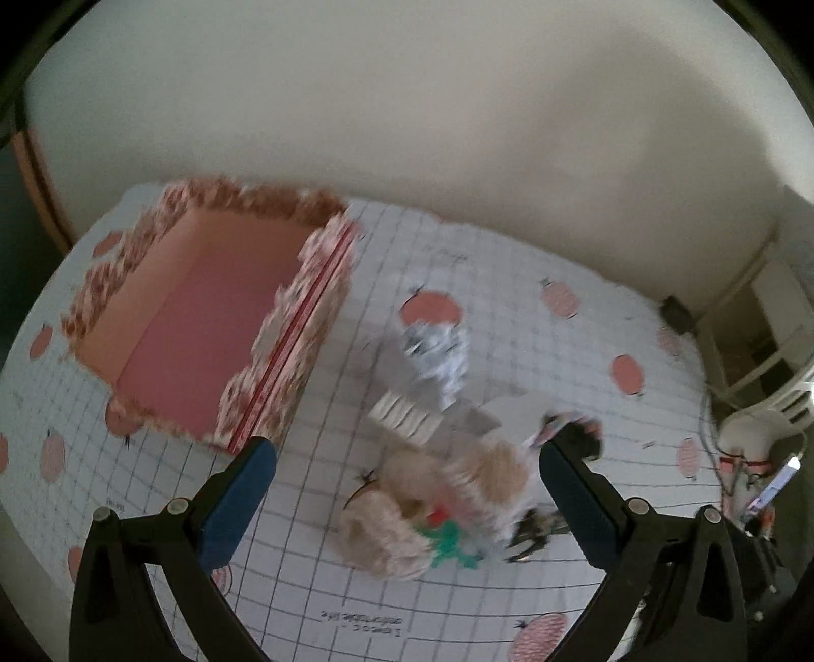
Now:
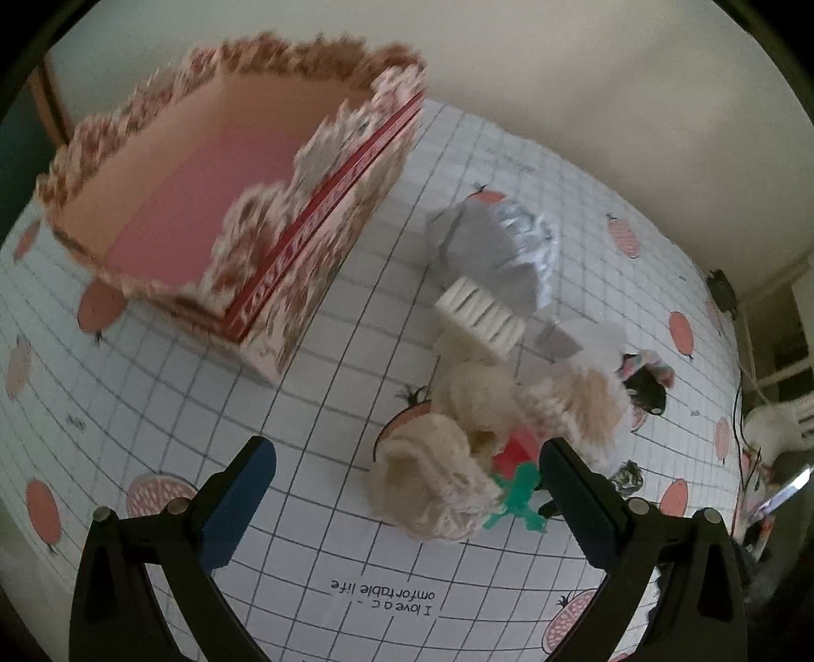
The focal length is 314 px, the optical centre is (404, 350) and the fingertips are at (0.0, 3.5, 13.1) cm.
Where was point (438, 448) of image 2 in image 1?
[374, 515]
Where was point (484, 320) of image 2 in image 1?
[405, 422]
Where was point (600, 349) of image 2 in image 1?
[515, 422]
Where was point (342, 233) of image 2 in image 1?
[300, 366]
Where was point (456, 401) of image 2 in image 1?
[393, 479]
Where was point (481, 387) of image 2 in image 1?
[409, 468]
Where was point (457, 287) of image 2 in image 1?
[385, 399]
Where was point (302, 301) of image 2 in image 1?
[278, 419]
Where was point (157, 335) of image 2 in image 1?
[177, 442]
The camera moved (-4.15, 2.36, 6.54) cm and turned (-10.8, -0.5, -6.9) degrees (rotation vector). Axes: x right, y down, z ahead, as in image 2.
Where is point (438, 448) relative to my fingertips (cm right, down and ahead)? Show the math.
In image 1: (374, 515)
Lens distortion: too large to triangulate
Depth by eye ~ 13.5 cm
Right of the camera ~ 1.5 cm
Down from the camera ~ 4.4 cm
Offset = (right, down, depth) - fingertips = (1.5, 4.4, 13.5) - (0.0, 3.5, 13.1) = (1.5, 0.9, 0.4) cm
If I closed now, would that point be between the fingertips? maybe
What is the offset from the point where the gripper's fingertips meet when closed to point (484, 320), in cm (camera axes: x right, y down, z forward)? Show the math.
In image 1: (405, 422)
Lens distortion: small
Without the rotation = (405, 422) rotated by (10.8, 0.5, 6.9) degrees = (403, 362)
Parallax in x = 403 - 484 = -81 px
Pixels from centre = 403 - 404 = -1 px
Depth = (focal length * move right - pixels from centre * move ahead) / parallax = (314 * (-4.15) - (-1) * 6.54) / (-81) = (-1303.1 - (-6.54)) / (-81) = -1296.56 / (-81) = 16.0 cm
Right of the camera = (x - centre x) * depth / focal length = (484 - 404) * 16.0 / 314 = 4.1 cm
Down from the camera = (y - centre y) * depth / focal length = (320 - 350) * 16.0 / 314 = -1.5 cm
Offset = (right, down, depth) - fingertips = (4.1, -1.5, 16.0) - (0.0, 3.5, 13.1) = (4.1, -5.0, 2.9) cm
If I closed now, would that point be between the fingertips? no
